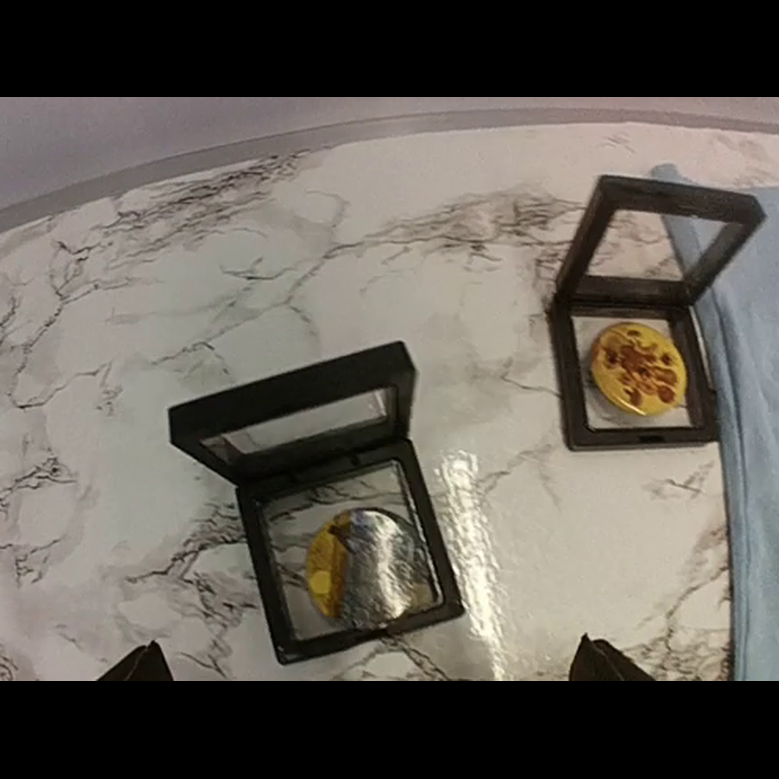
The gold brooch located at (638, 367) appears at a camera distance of 198 mm.
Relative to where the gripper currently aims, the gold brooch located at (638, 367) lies 110 mm to the right and 18 mm up.
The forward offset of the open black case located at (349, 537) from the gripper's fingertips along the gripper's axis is 84 mm.
